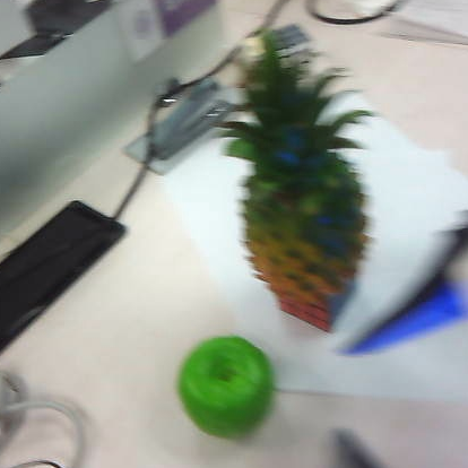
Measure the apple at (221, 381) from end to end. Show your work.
Physical size ≈ 7.7 cm
Edges: (191, 351), (261, 421)
Size in the image = √((261 - 191)² + (421 - 351)²) = 99 px
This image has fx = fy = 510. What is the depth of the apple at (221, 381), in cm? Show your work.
Distance from the camera = focal length · physical size / size in the image = 510 · 7.7 / 99 = 39.7 cm
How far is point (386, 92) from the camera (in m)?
0.683
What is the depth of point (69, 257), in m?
0.610
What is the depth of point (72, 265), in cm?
60.0
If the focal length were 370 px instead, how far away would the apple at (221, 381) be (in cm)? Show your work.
Distance from the camera = focal length · physical size / size in the image = 370 · 7.7 / 99 = 28.8 cm
